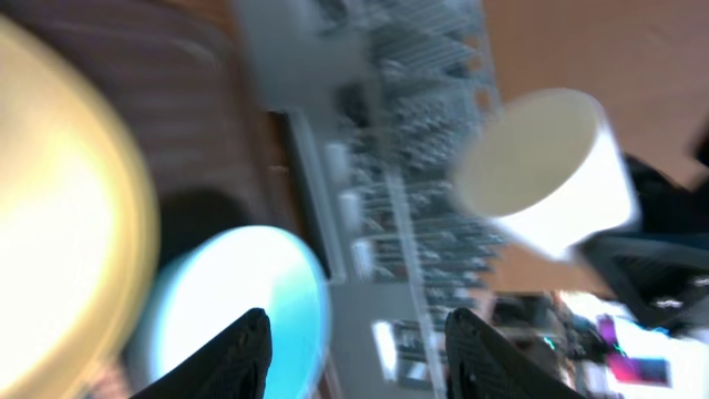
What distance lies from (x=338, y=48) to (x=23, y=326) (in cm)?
23.0

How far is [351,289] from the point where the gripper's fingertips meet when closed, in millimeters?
211

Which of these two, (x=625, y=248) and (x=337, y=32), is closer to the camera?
(x=625, y=248)

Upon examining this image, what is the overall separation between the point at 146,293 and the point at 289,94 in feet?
0.56

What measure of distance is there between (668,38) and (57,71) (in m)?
0.86

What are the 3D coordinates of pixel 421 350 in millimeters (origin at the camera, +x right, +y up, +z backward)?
(52, -122, -291)

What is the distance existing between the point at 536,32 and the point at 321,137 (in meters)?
0.66

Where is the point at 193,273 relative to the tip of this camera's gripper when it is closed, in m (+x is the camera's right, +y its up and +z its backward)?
(-0.082, -0.003, -0.087)

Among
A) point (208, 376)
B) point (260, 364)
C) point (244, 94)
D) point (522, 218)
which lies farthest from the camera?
point (244, 94)

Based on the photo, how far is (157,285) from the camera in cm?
19.8

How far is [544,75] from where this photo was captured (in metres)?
0.74

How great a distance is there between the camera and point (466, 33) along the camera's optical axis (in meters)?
0.64

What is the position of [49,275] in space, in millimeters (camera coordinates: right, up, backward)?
(-140, -34, -161)

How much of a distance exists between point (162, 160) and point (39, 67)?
0.251 ft

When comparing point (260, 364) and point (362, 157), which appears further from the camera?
point (362, 157)

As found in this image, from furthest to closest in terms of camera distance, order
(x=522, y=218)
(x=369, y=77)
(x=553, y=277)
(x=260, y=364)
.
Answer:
(x=553, y=277) → (x=369, y=77) → (x=522, y=218) → (x=260, y=364)

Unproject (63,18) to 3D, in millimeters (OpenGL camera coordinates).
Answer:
(-151, 94, -183)

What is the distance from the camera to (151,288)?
20.3 centimetres

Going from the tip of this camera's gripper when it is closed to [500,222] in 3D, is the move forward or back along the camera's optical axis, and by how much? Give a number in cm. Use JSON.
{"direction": "forward", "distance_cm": 5.9}

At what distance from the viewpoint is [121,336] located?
0.19 m

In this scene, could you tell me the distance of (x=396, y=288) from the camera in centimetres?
28.2

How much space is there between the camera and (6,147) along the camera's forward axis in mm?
153

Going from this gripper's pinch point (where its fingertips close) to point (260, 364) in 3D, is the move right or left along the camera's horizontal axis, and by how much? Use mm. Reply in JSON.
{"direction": "left", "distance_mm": 23}

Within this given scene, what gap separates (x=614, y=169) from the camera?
0.16 m

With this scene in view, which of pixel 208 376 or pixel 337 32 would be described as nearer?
pixel 208 376

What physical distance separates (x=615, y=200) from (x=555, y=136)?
4.4 cm

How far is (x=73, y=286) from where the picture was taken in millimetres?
167
